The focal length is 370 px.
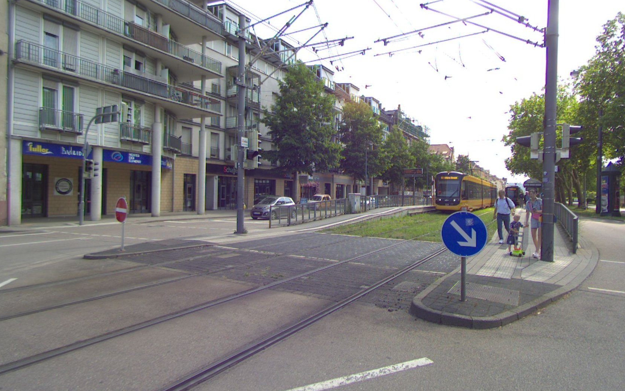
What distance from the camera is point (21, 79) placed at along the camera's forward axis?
1699 centimetres

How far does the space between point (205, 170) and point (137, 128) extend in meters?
10.6

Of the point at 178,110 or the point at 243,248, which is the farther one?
the point at 178,110

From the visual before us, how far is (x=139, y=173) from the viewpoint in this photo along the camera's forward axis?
2698 centimetres

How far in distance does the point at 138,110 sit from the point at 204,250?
16.1 metres

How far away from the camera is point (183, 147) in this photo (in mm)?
30250

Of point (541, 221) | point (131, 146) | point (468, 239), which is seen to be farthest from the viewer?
point (131, 146)

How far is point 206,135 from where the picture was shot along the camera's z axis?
105 ft

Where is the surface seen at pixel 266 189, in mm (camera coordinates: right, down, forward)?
(-5011, -645, 39986)

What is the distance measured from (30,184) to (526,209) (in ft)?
80.6

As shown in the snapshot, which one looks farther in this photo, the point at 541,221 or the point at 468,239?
the point at 541,221

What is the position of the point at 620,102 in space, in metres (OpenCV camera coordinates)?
(31.16, -8.99, 36.58)

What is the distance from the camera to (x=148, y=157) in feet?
77.7

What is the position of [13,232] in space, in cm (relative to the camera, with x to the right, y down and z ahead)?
(-1214, 143, 1512)

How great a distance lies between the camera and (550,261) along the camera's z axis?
28.6 ft

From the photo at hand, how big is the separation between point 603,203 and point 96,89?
44098 millimetres

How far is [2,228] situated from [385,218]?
1832 cm

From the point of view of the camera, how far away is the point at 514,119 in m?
57.5

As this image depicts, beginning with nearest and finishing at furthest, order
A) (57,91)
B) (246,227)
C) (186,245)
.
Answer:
(186,245), (246,227), (57,91)

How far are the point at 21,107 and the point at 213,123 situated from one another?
16442mm

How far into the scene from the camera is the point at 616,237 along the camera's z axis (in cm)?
1475

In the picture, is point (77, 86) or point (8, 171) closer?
point (8, 171)

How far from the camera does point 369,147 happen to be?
5601 cm
